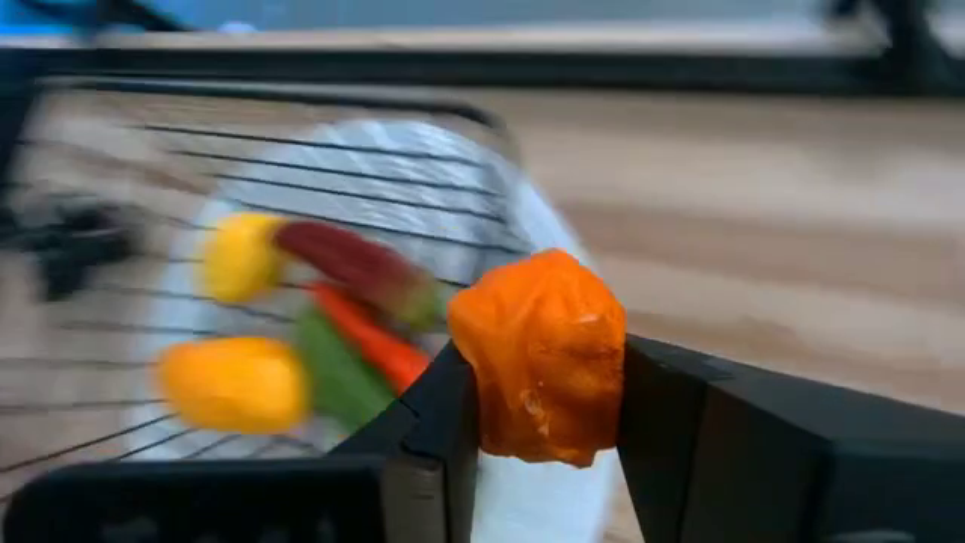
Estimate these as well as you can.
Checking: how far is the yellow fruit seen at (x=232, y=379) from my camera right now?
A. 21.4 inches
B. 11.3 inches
B.
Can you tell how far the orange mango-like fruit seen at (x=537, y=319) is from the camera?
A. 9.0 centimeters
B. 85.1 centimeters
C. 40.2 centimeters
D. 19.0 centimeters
A.
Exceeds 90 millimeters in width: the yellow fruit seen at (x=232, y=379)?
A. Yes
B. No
B.
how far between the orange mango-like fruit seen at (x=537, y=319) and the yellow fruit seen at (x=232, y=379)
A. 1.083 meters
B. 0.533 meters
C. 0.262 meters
C.
